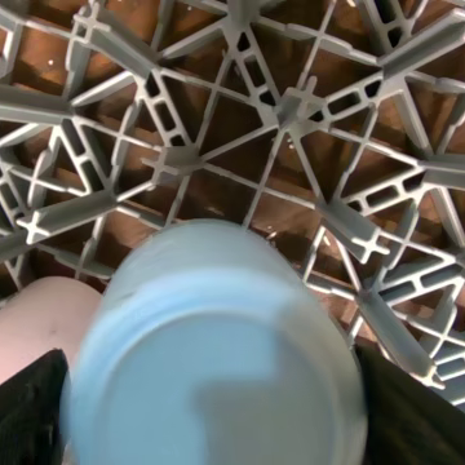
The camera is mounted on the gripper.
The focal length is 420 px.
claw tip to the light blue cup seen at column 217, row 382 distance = 2.5 cm
